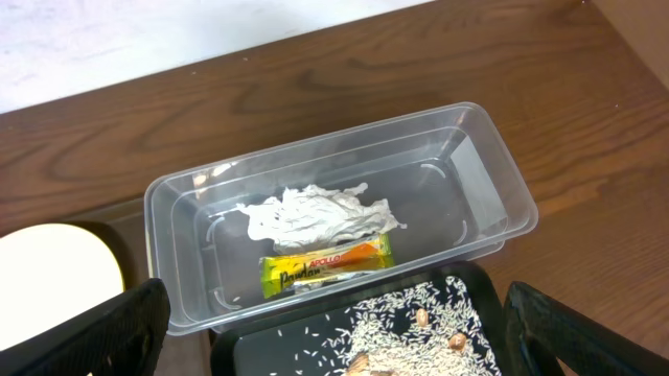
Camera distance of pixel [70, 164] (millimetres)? Depth: 415 mm.
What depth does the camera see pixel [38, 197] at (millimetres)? It's roughly 398 mm from the lens.
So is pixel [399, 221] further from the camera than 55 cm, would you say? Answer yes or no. no
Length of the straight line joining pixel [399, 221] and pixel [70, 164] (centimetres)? Straight line: 40.6 cm.
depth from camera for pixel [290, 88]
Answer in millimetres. Its depth is about 456 mm.
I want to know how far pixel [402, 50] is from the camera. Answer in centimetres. Somewhere near 48.0 cm.
